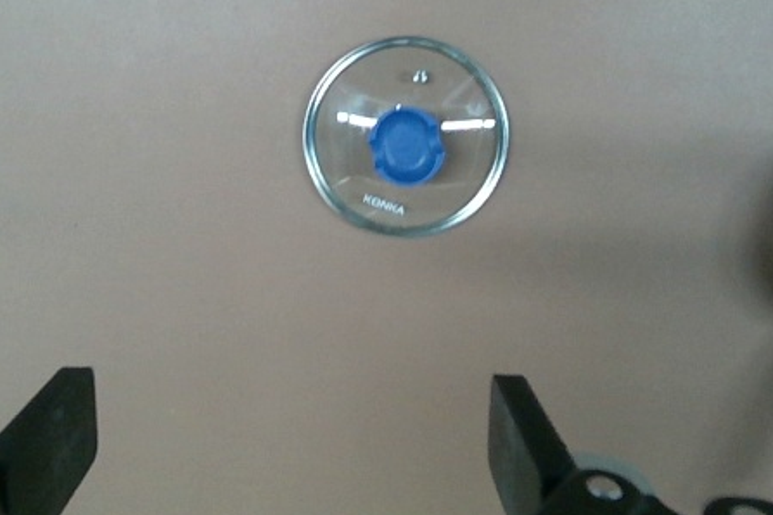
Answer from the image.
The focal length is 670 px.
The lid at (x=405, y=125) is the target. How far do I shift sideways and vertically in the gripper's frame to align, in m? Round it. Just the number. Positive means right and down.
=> (0.06, -0.06)
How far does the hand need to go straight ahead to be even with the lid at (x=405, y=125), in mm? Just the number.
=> 361
